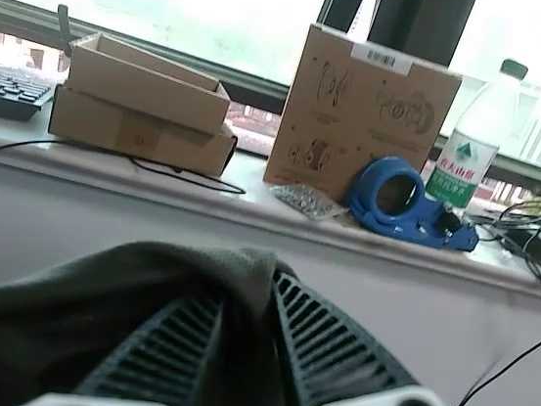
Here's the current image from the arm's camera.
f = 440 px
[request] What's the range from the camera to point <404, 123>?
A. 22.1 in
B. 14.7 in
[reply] A
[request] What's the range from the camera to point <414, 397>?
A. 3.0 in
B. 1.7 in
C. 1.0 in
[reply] A
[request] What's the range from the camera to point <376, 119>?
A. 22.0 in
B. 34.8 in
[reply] A
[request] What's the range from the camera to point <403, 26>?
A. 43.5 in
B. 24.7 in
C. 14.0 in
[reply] B
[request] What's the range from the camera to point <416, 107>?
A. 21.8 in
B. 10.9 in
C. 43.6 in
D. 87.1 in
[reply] A
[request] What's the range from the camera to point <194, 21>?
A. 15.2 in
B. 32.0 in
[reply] B
